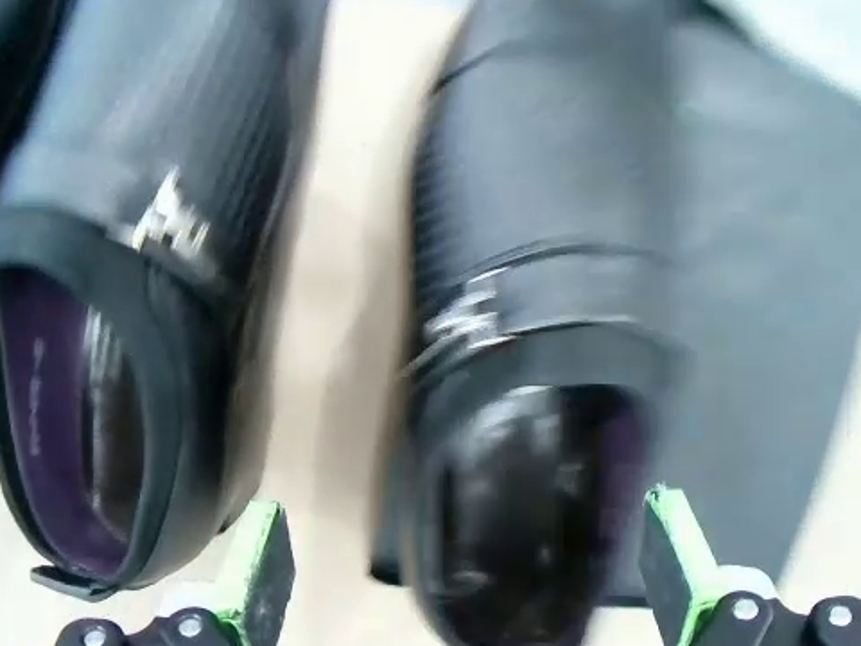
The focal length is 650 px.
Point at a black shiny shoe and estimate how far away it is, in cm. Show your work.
Location: (546, 183)
Edges: (415, 289), (667, 297)
Apparent size = √((667 − 415)² + (297 − 289)²) = 252 px
Actual size ≈ 7.8 cm
Depth = focal length × actual size ÷ apparent size = 650 × 7.8 ÷ 252 = 20.1 cm
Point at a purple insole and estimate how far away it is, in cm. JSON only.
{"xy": [40, 313], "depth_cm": 19.8}
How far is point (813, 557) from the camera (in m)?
0.35
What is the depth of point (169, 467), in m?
0.19
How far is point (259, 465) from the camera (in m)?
0.32
